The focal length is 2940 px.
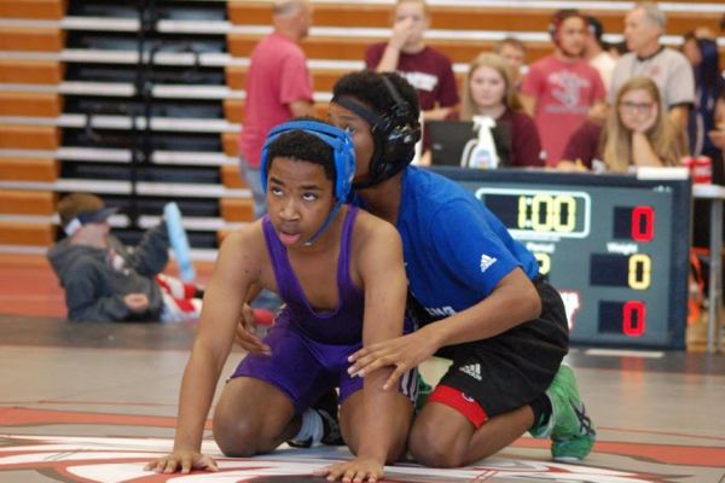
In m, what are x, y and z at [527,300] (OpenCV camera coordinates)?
(0.45, 0.16, 8.08)

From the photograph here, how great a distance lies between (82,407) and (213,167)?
52.4ft

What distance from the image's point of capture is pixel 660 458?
883cm

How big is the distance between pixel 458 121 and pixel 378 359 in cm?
904

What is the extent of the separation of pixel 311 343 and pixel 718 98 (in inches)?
547

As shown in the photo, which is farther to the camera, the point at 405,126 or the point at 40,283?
the point at 40,283

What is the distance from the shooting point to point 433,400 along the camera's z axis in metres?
8.23

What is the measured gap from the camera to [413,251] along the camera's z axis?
328 inches

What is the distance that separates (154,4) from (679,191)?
11128 millimetres

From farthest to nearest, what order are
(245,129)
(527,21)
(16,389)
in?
(527,21) → (245,129) → (16,389)

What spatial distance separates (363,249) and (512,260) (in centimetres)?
52

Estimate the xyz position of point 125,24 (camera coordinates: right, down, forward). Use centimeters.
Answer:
(-210, -192, 2600)

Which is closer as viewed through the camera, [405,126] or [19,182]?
[405,126]

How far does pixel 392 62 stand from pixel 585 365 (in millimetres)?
4625

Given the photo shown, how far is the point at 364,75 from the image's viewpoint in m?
8.16

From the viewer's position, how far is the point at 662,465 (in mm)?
8509

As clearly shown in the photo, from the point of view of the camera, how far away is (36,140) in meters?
26.2

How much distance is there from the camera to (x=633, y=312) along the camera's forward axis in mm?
15516

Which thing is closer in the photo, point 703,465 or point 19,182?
point 703,465

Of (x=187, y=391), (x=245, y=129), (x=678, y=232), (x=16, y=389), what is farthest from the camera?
(x=245, y=129)

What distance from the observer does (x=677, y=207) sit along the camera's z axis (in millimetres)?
15530

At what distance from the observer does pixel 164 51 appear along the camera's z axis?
25.9 m

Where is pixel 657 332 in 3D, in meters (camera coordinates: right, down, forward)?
(1.56, 0.48, 15.53)
